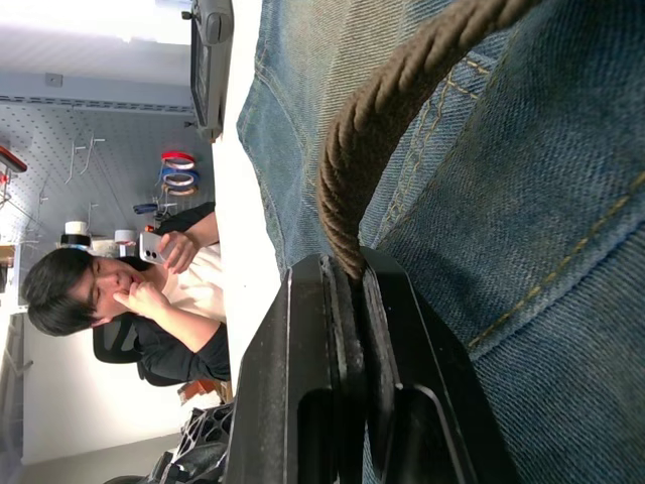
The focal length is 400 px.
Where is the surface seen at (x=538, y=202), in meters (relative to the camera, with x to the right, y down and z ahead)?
(0.043, -0.007, 0.077)

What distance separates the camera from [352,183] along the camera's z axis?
0.259ft

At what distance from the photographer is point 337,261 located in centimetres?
8.2

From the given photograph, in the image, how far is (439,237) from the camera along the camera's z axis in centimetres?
10.3

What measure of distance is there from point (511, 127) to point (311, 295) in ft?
0.176

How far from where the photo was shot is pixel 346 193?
0.079 m

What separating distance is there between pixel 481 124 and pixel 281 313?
60 mm

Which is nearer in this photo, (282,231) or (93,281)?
(282,231)

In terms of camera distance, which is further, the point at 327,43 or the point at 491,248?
the point at 327,43

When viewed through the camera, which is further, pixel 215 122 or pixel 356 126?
pixel 215 122

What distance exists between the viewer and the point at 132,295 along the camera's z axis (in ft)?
3.033

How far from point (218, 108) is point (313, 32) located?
42.0 cm

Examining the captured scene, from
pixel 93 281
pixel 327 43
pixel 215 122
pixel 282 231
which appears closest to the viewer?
pixel 327 43

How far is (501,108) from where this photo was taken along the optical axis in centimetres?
8.2

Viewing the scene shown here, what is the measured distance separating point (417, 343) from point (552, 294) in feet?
0.109

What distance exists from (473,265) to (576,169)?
0.102ft

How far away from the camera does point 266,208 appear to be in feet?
1.072

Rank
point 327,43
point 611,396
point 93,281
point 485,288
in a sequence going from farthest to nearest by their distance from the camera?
point 93,281 > point 327,43 > point 485,288 > point 611,396

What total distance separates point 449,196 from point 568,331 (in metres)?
0.040

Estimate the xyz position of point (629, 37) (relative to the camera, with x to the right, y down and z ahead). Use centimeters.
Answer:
(4.9, -3.1, 6.1)

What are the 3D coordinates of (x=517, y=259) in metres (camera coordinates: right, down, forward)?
(0.041, 0.005, 0.082)

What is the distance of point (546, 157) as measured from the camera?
0.075m

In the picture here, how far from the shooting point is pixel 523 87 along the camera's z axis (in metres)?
0.076
